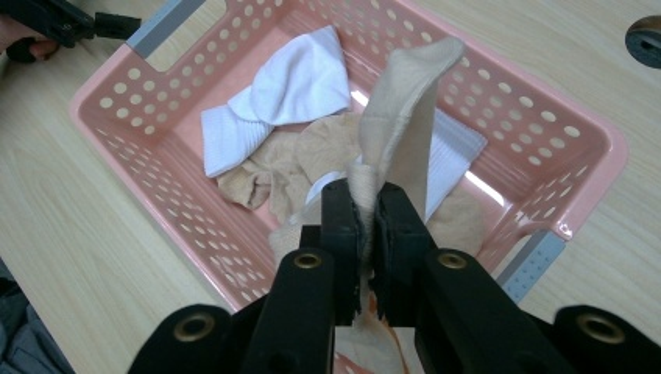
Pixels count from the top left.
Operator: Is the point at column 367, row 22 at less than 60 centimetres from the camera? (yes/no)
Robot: yes
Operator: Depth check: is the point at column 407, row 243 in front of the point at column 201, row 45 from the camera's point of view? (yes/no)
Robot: yes
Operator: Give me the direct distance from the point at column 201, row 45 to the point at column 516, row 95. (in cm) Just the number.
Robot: 23.9
